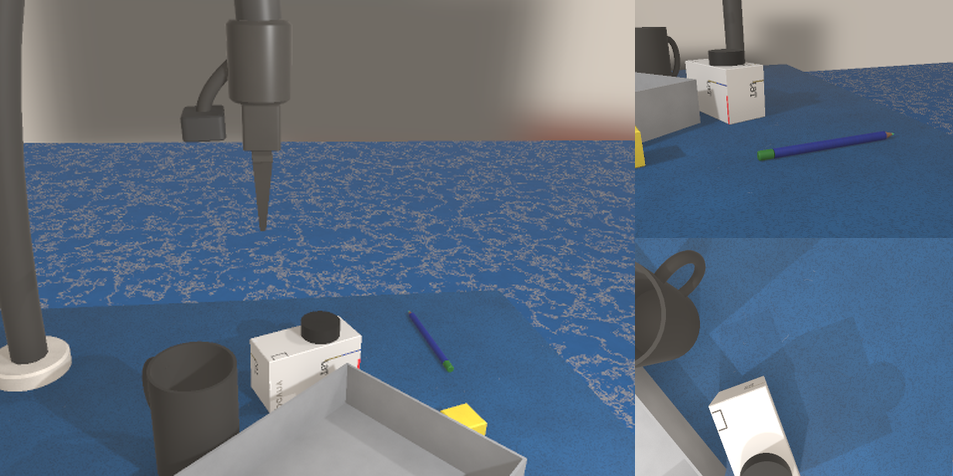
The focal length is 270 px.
Input: Let me know the depth of pixel (851, 427).
Output: 31.4 cm.
Input: Estimate, in the real 3D scene, the distance from the cap seen at (768, 472) to the box seen at (751, 427).
Output: 3.9 cm.
Input: Checking: how far is pixel (816, 425) from my camera right now?
Output: 30.9 cm.
Input: Let me know the depth of the box seen at (751, 427).
Output: 23.1 cm.
Input: Where along the depth axis is the cap seen at (768, 472), counting from the camera?
Output: 21.8 cm.
Input: From the camera's viewpoint, is pixel (841, 294) closer in than pixel (639, 280)? (Y/N)
Output: N.
